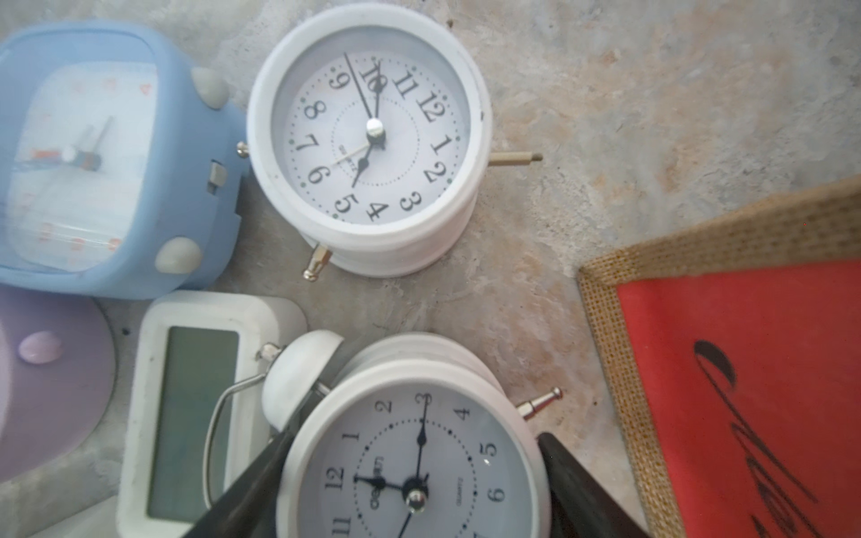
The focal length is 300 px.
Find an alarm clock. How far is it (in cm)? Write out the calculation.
Location: (372, 114)
Edges: (266, 195), (484, 81)
Size in pixels = sqrt((484 - 266)^2 + (195 - 81)^2) = 246 px
Real size: about 8.0 cm
Depth = focal length * real size / size in pixels = 300 * 8.0 / 246 = 9.8 cm
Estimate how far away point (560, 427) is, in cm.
13.6
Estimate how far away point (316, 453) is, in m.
0.084
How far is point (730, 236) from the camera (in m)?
0.080
